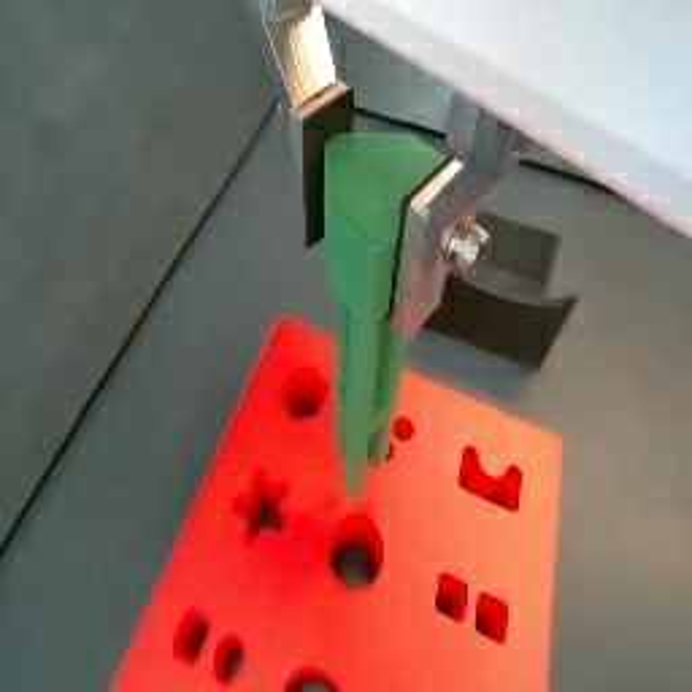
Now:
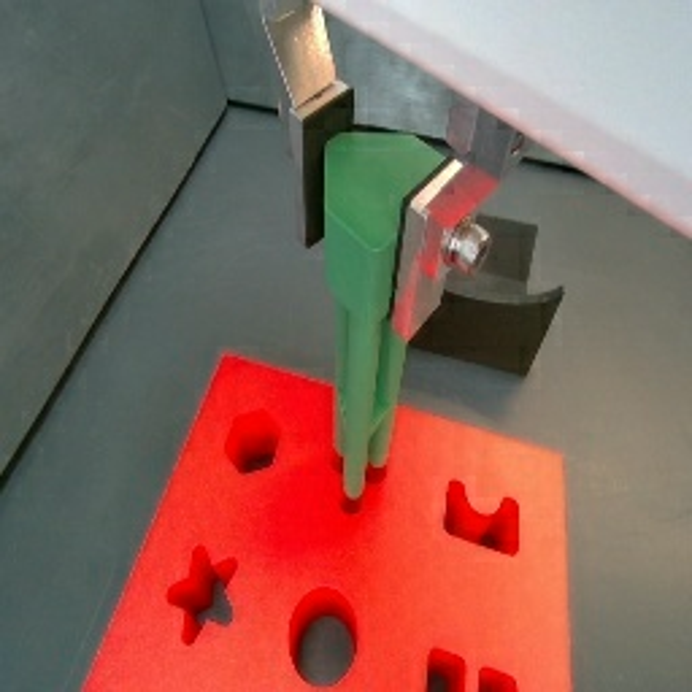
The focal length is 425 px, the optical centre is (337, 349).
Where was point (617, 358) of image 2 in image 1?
[623, 364]
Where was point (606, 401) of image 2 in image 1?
[609, 400]
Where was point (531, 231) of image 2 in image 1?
[554, 240]
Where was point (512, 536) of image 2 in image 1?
[514, 497]
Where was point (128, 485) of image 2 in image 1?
[192, 418]
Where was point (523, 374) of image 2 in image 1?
[536, 367]
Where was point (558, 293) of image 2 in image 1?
[570, 299]
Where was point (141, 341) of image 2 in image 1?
[204, 299]
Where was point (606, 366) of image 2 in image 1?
[612, 370]
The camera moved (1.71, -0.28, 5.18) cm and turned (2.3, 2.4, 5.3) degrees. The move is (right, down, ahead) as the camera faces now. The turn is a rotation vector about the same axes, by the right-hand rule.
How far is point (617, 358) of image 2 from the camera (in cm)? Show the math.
In image 1: (623, 364)
Lens distortion: small
Without the rotation = (623, 364) rotated by (-2.3, -2.4, -5.3) degrees = (599, 355)
Shift in x = 599 - 617 = -18 px
Pixels from centre = 599 - 337 = 262 px
Depth = (focal length * move right - pixels from centre * move ahead) / shift = (425 * 1.71 - 262 * 5.18) / (-18) = (726.75 - 1357.16) / (-18) = -630.41 / (-18) = 35.0 cm
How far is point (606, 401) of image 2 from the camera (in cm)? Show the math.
In image 1: (609, 400)
Lens distortion: small, but non-square pixels can throw off triangulation
Depth by eye ≈ 33.4 cm
